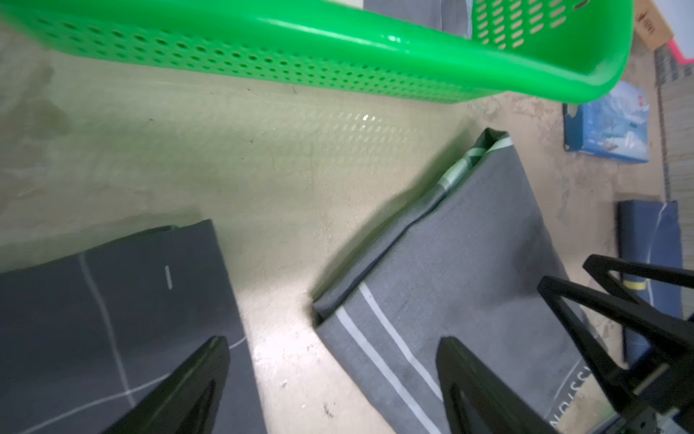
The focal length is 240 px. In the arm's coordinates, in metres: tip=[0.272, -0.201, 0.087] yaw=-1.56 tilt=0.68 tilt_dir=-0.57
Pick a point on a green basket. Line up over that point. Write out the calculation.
Green basket: at (548, 49)
Where the gripper would land: (293, 301)
Gap right in the picture: about 0.173 m
Gap up in the picture: about 0.169 m
Picture right, in the arm's axes = (cos(yaw), sin(yaw)) = (cos(-1.56), sin(-1.56)) = (0.011, -1.000)
Picture up, in the arm's axes = (-sin(yaw), cos(yaw)) = (1.000, 0.011)
Move = gap right * picture right + gap up * picture up = 0.173 * (0.011, -1.000) + 0.169 * (1.000, 0.011) = (0.171, -0.171) m
Target = tip + move = (0.272, -0.201) + (0.171, -0.171) = (0.443, -0.372) m
Length of the move = sqrt(0.171^2 + (-0.171)^2) = 0.242 m
Already lined up (within 0.02 m)? 0.242 >= 0.02, so no
